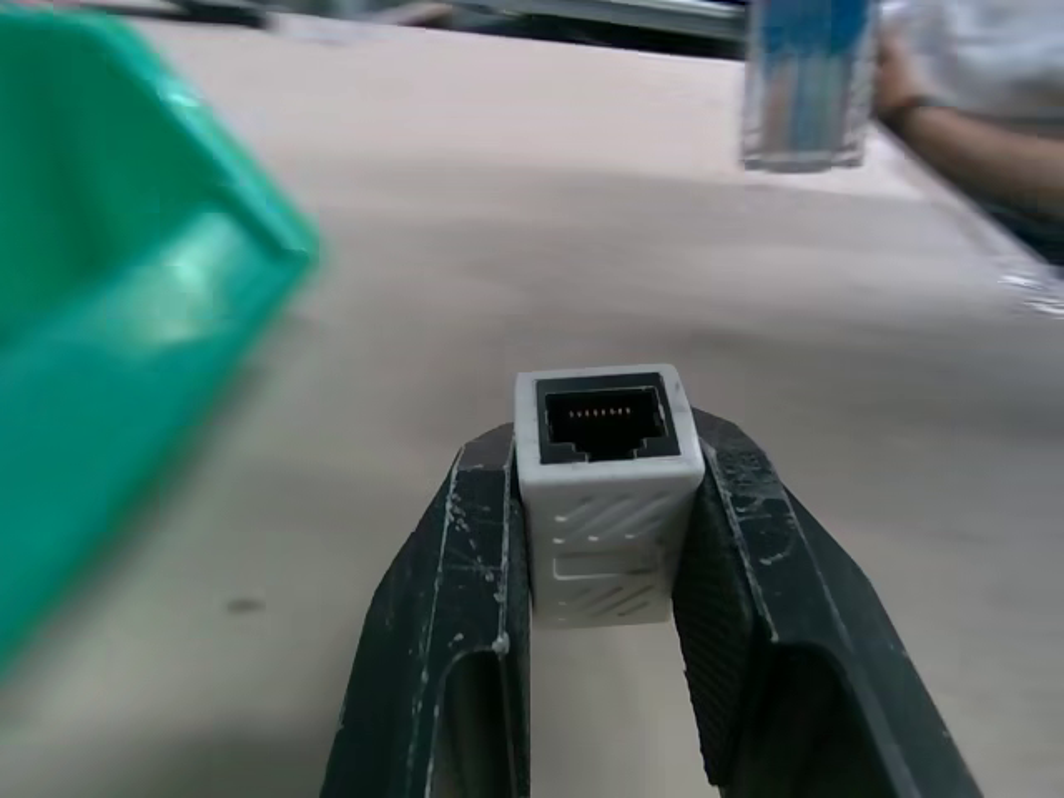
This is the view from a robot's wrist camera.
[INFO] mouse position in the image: not in this picture
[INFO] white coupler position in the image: (607, 482)
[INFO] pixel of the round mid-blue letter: can't see any round mid-blue letter
